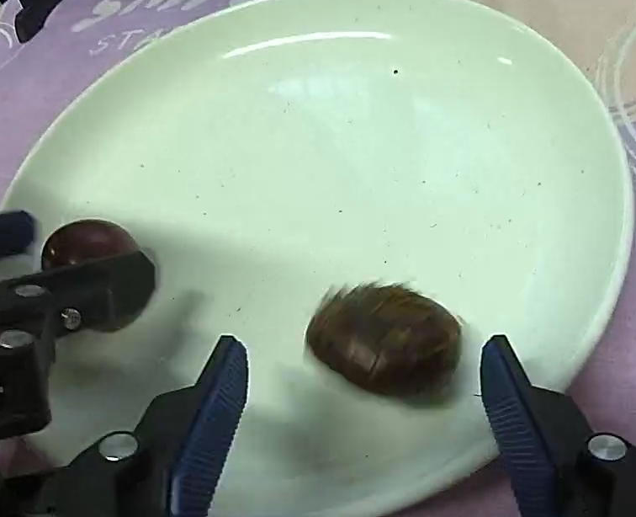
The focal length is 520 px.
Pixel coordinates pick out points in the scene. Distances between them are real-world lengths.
1. What is the distance between the point at 510,365 and the point at 109,266, measured point to point?
Roughly 12.2 centimeters.
2. Work out whether the point at 204,407 or the point at 359,123 is the more distant one.
The point at 359,123.
3. Relative to the camera, is the point at 510,365 nearer than the point at 210,60? Return a boolean.
True
4. distance from the point at 204,407 to the point at 210,60?
Roughly 21.5 centimeters.
5. What's the depth of the point at 298,81 in this frame?
Roughly 24.7 centimeters.
6. closest to cam between the point at 439,9 and the point at 109,266?
The point at 109,266.
7. How long would a straight line from the point at 439,9 to the point at 359,123 be?
Roughly 7.1 centimeters.
